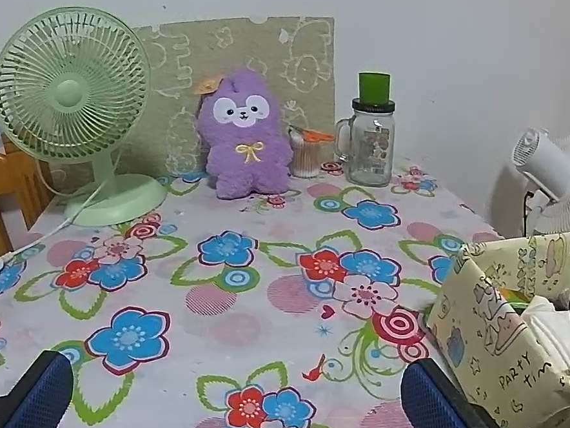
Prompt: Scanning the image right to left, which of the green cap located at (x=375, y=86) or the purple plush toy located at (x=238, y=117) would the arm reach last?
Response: The purple plush toy.

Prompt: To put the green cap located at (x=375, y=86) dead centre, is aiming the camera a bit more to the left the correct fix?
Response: No.

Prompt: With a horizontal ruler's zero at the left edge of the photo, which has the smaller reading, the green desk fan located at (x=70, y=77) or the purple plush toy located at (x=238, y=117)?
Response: The green desk fan.

